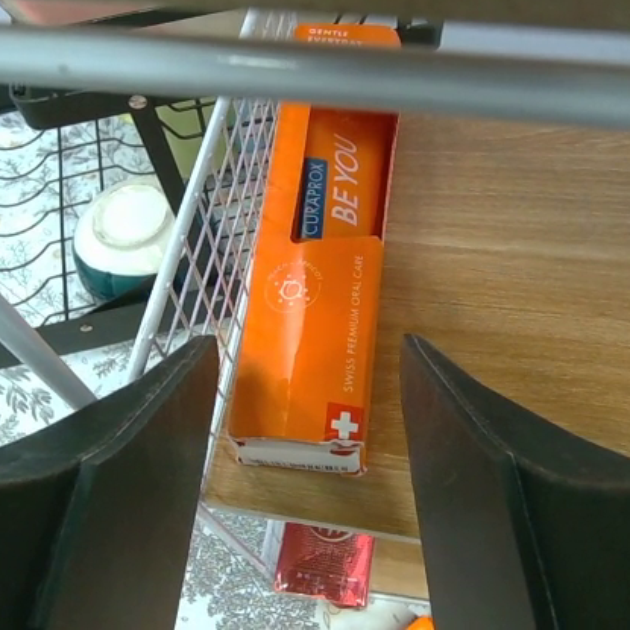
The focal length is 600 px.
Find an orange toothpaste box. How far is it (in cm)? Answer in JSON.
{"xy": [302, 390], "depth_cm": 14.7}
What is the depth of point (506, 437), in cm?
8.3
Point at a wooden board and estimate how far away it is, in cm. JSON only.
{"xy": [606, 274], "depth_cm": 19.9}
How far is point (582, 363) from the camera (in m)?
0.183
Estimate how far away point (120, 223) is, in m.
0.421
